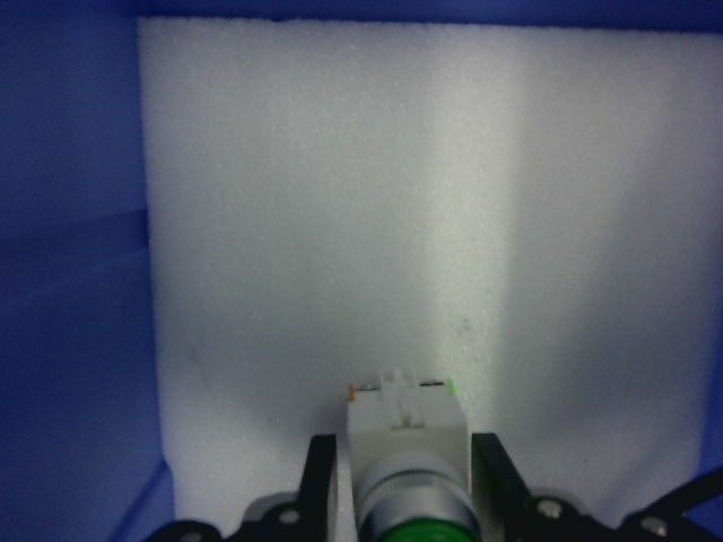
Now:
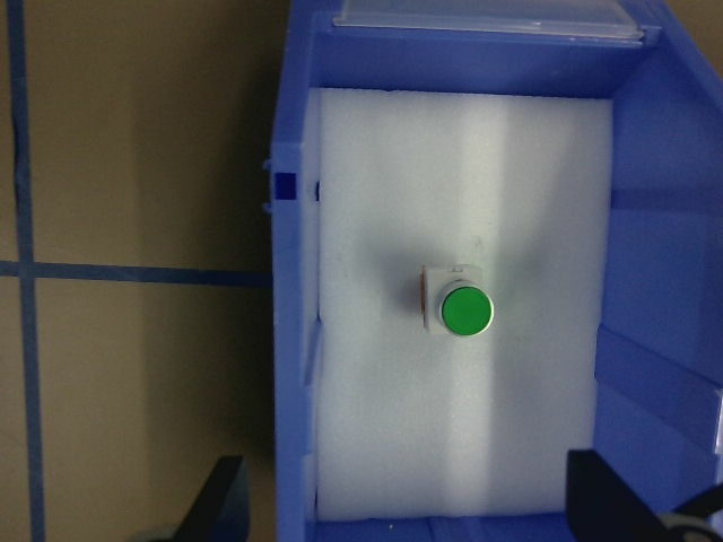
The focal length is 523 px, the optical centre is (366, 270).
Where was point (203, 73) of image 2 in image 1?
out of view
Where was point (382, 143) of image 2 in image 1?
[267, 131]
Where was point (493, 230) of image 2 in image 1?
[495, 304]
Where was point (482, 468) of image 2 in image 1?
out of view
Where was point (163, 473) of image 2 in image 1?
out of view
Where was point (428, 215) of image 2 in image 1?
[366, 274]
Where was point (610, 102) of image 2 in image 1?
out of view
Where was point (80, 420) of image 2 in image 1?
out of view
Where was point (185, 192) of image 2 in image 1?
out of view
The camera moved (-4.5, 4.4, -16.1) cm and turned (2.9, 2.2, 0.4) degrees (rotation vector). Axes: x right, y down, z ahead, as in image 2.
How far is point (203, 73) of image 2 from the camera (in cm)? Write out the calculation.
Same point in image 1: out of view, so can't triangulate
Depth by eye ≈ 32.2 cm
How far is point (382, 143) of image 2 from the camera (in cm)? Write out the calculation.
Same point in image 1: (267, 131)
Lens distortion: small
Corrected for the turn = (267, 131) rotated by (-2.9, -2.2, -0.4) degrees = (246, 159)
Shift in x = 246 − 382 = -136 px
Pixels from centre = 246 − 366 = -120 px
Depth = (focal length × move right − pixels from centre × move ahead) / shift = (523 × (-4.5) − (-120) × (-16.1)) / (-136) = (-2353.5 − 1932) / (-136) = -4285.5 / (-136) = 31.5 cm
